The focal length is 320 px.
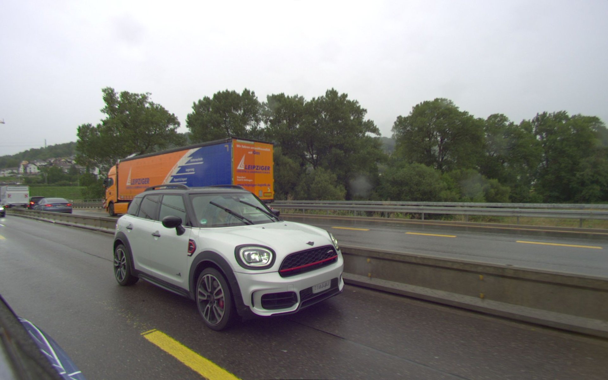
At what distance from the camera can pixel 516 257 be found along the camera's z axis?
510 inches

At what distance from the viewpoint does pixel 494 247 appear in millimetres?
13457

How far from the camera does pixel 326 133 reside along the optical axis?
232ft

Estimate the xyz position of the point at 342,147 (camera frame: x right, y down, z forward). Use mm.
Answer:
(10596, -9808, 76993)

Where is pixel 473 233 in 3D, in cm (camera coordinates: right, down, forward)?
(779, 193, 1412)

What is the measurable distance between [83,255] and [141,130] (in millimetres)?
60035

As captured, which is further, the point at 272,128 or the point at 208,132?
the point at 272,128

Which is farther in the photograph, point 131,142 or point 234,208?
point 131,142

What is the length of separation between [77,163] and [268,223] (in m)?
73.6

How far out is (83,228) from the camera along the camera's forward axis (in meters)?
14.4

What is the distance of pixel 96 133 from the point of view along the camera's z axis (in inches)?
2749

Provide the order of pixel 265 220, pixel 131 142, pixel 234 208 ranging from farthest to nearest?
1. pixel 131 142
2. pixel 234 208
3. pixel 265 220

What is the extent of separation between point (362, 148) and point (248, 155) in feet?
209

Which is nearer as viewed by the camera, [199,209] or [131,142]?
[199,209]

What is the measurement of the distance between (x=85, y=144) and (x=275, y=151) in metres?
64.8

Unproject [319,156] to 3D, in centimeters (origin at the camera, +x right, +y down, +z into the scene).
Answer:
(474, -737, 7432)

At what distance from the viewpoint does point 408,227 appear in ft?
52.7

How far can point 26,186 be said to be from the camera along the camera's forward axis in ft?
122

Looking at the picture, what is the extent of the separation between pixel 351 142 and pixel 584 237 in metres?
60.2

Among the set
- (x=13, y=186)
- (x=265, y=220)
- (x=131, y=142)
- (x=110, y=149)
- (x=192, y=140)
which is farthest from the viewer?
(x=192, y=140)

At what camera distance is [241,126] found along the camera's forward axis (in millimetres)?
67464

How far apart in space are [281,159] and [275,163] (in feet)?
1.38

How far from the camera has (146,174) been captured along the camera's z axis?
19743 millimetres
